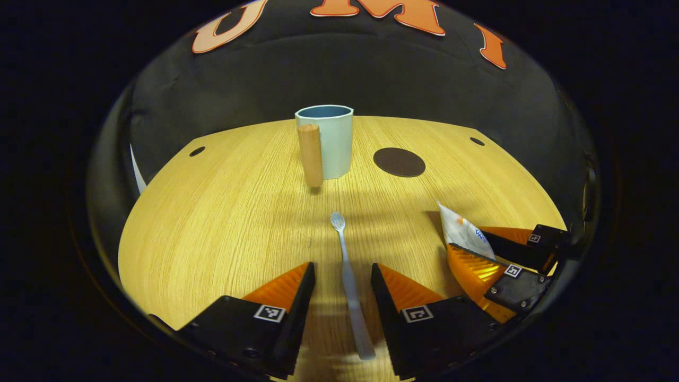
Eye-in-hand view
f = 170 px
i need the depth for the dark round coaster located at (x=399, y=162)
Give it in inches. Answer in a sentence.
The estimated depth of the dark round coaster located at (x=399, y=162) from the camera is 10.3 in.

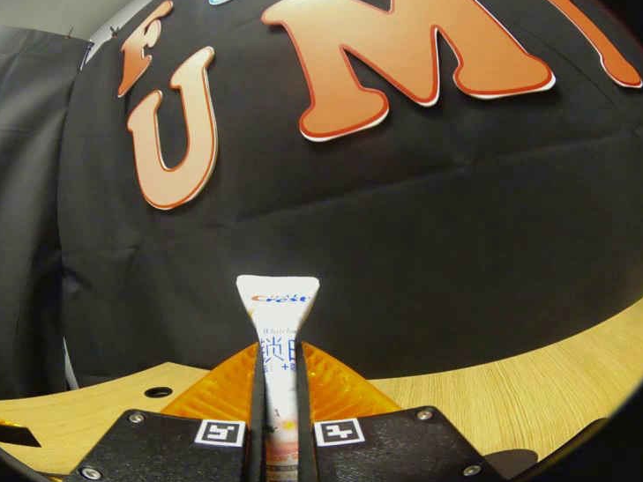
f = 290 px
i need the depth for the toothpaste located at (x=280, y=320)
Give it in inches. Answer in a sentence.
The estimated depth of the toothpaste located at (x=280, y=320) from the camera is 5.7 in.

